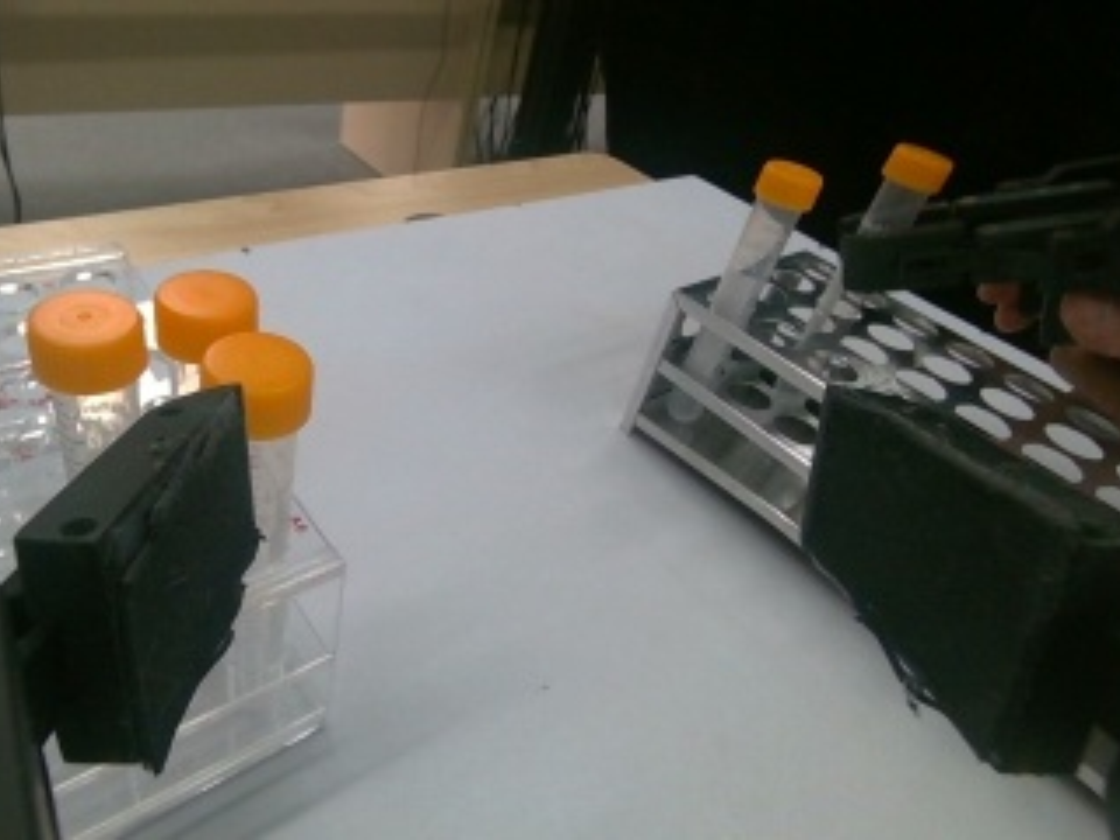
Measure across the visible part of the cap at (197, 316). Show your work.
Physical size ≈ 2.0 cm
Endpoints: (155, 316), (257, 316)
Apparent size = 257 - 155 = 102 px
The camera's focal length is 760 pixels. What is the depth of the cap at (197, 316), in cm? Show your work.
Depth = focal length × physical size / apparent size = 760 × 2.0 / 102 = 14.9 cm
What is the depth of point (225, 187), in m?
1.991
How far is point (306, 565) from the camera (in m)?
0.171
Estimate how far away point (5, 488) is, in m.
0.175
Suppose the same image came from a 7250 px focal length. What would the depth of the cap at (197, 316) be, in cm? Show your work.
Depth = focal length × physical size / apparent size = 7250 × 2.0 / 102 = 142.2 cm
